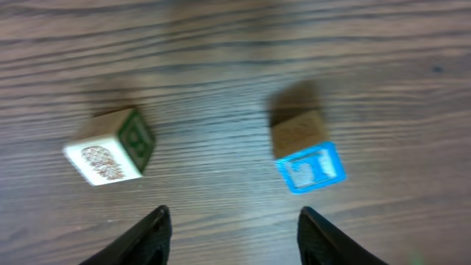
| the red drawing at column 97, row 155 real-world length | 23 mm. |
